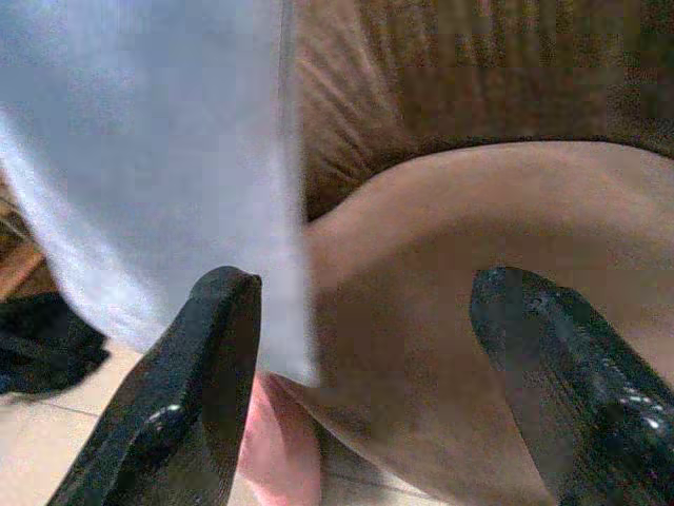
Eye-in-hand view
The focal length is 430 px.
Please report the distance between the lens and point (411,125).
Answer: 73.0 cm
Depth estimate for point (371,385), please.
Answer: 49.0 cm
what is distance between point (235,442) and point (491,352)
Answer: 5.8 cm
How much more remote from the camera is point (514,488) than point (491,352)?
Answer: 29.5 cm
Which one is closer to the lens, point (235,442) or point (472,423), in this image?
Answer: Point (235,442)
